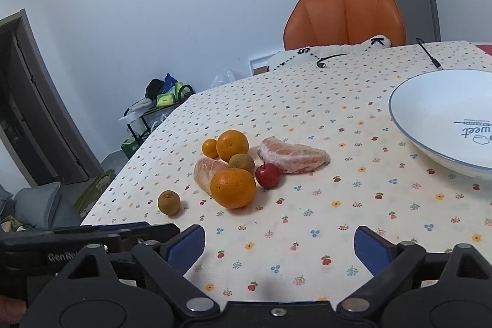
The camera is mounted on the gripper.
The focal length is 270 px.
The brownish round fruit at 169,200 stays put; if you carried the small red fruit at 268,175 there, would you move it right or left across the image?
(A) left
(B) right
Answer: (A)
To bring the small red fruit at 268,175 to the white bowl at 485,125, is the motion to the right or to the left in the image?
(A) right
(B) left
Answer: (A)
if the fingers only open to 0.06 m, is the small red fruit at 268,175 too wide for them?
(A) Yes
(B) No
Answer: (B)
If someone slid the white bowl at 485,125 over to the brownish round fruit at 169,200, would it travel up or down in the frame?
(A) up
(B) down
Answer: (B)
